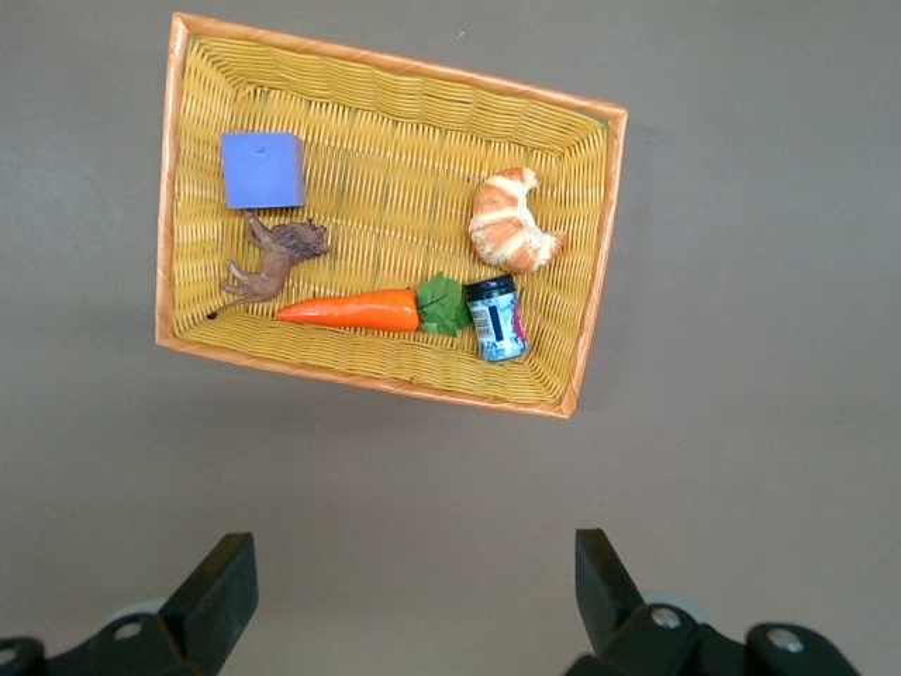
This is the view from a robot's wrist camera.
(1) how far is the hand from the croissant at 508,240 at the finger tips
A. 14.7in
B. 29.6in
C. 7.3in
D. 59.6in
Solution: A
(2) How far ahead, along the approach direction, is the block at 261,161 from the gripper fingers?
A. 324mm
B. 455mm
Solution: A
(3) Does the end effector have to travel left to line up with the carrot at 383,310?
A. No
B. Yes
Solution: B
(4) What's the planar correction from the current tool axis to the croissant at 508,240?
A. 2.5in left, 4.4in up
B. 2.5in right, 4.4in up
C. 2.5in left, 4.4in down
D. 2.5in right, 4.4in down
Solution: B
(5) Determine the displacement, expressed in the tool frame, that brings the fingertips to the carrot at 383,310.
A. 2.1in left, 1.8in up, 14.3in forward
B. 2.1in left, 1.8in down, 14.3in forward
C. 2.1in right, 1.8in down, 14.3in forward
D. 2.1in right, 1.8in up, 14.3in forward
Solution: A
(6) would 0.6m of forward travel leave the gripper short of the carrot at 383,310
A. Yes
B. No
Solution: B
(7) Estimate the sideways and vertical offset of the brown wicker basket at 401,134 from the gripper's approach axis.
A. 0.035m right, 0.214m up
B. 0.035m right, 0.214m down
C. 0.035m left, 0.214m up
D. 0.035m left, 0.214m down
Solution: C
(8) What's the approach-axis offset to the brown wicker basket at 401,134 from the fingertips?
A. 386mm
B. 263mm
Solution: A
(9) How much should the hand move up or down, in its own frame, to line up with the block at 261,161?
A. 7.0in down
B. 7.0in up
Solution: B
